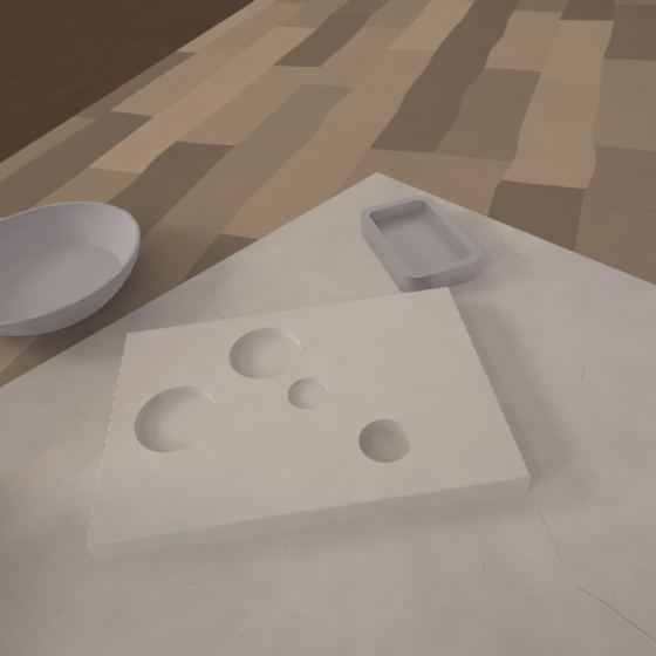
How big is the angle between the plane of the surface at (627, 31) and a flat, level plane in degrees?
approximately 0 degrees
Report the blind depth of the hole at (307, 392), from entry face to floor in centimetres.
approximately 0.3 centimetres
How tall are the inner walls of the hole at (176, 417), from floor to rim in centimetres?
approximately 0.6 centimetres
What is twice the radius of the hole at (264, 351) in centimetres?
approximately 3.9 centimetres
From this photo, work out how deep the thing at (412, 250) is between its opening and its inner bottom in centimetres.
approximately 0.8 centimetres
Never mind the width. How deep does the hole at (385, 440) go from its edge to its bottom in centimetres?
approximately 0.9 centimetres
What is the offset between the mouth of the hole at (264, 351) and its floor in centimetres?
approximately 0.6 centimetres
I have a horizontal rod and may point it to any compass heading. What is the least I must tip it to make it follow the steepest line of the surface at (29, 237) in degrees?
approximately 50 degrees
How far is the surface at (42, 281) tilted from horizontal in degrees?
approximately 0 degrees
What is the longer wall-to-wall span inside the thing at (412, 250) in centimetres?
approximately 7.5 centimetres
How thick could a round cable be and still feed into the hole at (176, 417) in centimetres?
approximately 4.1 centimetres
